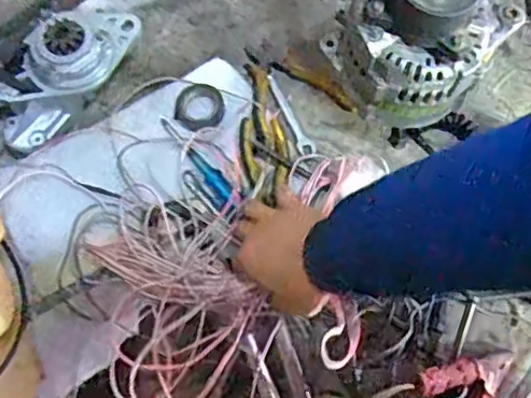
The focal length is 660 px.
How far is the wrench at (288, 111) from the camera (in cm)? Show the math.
Opposite edges: (271, 74), (308, 155)
Physical size across the view ≈ 10.7 cm
Apparent size = √((308 - 271)² + (155 - 74)²) = 89 px
Distance from the camera = focal length · physical size / apparent size = 660 · 10.7 / 89 = 79.3 cm
